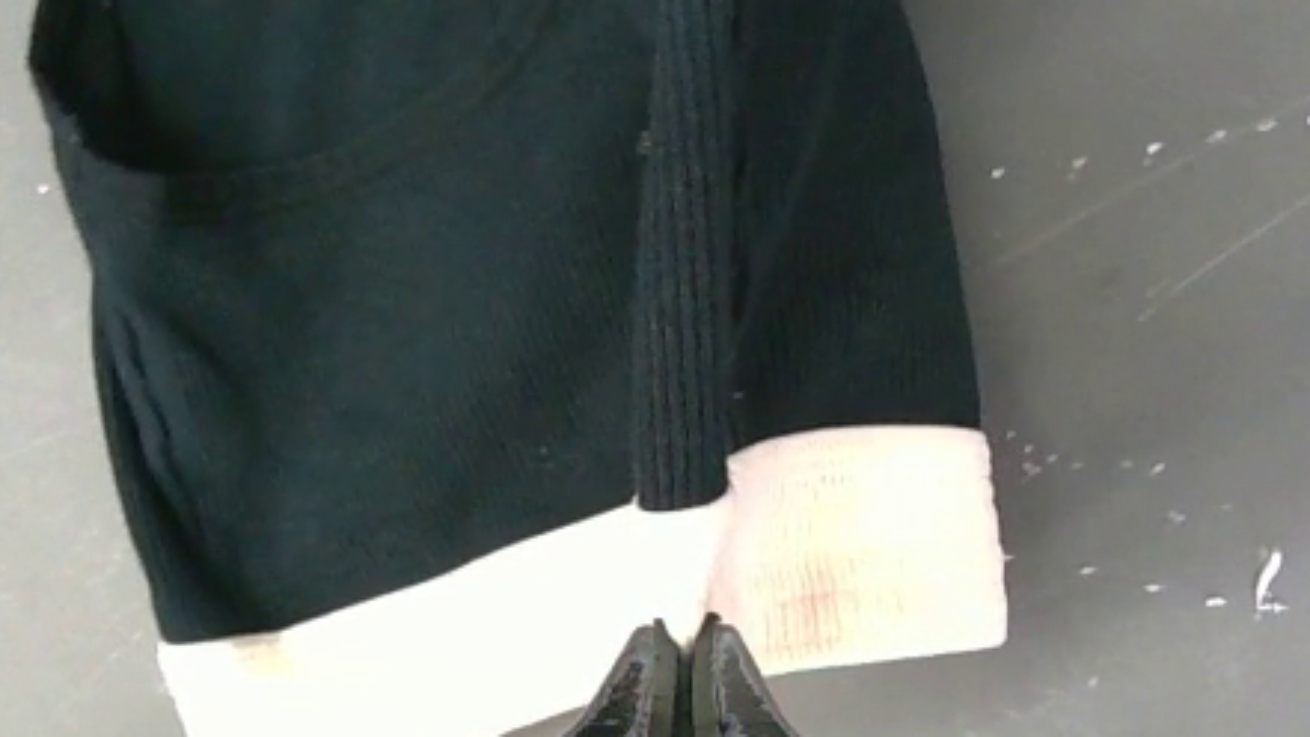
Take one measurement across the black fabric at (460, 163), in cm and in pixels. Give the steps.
Physical size ≈ 16.3 cm
Edges: (75, 216), (925, 101)
Size in the image = sqrt((925 - 75)^2 + (216 - 101)^2) = 858 px
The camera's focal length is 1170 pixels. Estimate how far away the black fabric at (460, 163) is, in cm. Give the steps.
Depth = focal length * physical size / size in the image = 1170 * 16.3 / 858 = 22.2 cm
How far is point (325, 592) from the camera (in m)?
0.239
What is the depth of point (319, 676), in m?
0.237
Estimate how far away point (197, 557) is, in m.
0.238
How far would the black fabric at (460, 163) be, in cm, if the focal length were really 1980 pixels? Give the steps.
Depth = focal length * physical size / size in the image = 1980 * 16.3 / 858 = 37.6 cm
